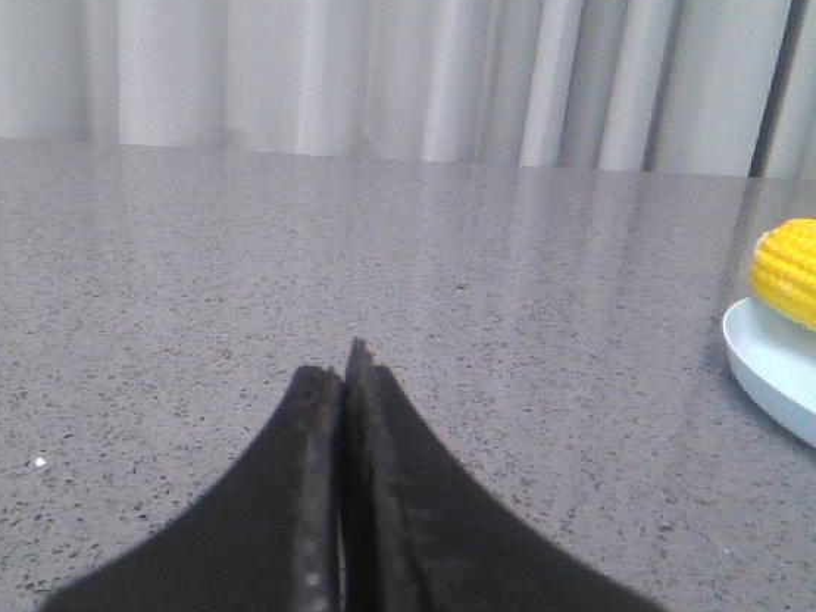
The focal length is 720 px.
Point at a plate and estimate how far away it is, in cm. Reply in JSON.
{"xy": [772, 350], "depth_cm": 36.0}
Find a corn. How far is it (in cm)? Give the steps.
Position in the image: (784, 255)
Edge pixels: (782, 224), (782, 314)
Apparent size = 314 - 224 = 90 px
Actual size ≈ 4.8 cm
Distance from the camera = focal length · actual size / apparent size = 720 · 4.8 / 90 = 38.4 cm
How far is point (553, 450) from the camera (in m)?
0.276
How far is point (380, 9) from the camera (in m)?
0.713
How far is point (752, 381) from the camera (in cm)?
30.8
